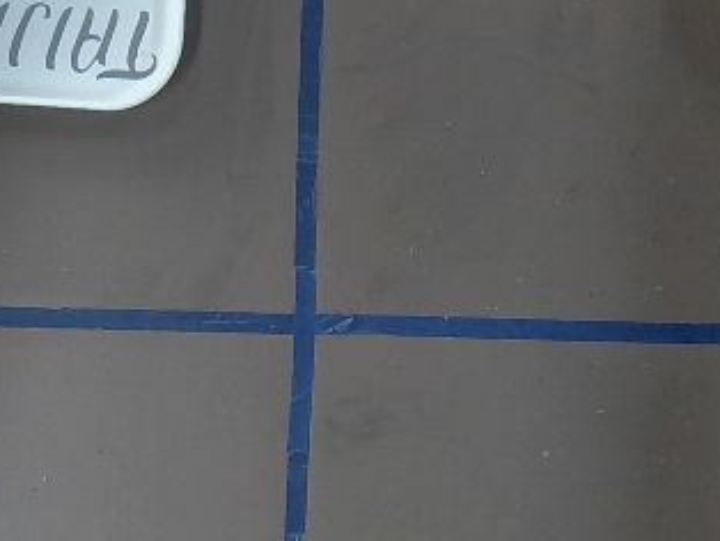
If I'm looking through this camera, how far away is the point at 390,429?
~507 mm

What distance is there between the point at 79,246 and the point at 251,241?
~80 mm

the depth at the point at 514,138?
~510 mm

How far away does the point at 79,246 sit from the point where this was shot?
~485 mm

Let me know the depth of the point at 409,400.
~507 mm

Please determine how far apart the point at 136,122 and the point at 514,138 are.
~175 mm

